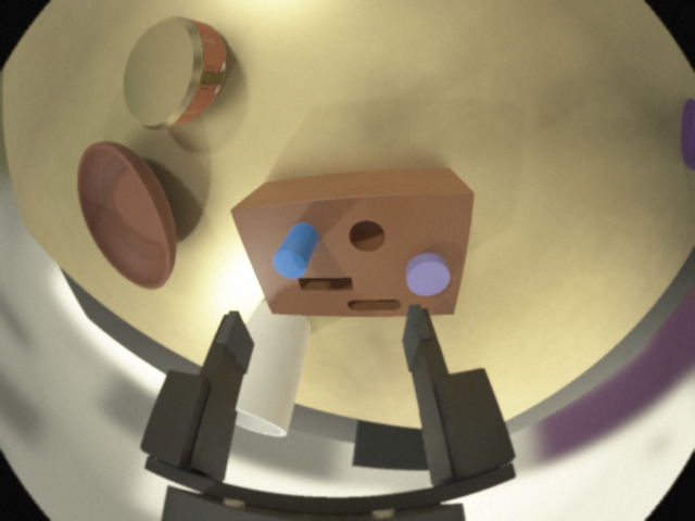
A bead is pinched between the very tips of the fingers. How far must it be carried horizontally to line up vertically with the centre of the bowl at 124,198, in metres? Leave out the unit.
0.225
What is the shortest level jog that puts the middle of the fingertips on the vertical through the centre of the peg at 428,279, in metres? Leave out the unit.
0.051
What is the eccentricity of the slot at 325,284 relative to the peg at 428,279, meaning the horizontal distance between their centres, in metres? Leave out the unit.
0.063
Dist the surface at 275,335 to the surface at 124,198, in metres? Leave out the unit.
0.226
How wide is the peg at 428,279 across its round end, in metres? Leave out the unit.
0.025
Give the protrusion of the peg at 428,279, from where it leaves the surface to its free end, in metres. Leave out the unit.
0.008
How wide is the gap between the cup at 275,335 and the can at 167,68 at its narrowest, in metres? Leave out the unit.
0.184
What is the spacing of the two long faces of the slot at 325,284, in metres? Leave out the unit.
0.010
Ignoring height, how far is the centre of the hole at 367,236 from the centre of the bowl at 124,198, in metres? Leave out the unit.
0.239
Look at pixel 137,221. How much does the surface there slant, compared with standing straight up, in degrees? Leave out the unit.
90
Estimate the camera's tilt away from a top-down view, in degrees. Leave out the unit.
36
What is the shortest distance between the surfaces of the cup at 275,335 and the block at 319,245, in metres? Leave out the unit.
0.038
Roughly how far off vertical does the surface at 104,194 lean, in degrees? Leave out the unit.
54
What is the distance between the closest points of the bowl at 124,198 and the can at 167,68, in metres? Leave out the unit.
0.025
